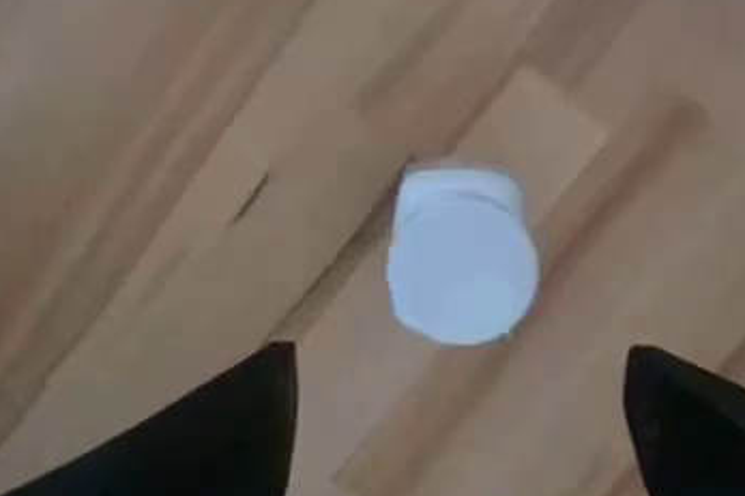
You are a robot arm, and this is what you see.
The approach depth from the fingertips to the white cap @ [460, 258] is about 0.075m.
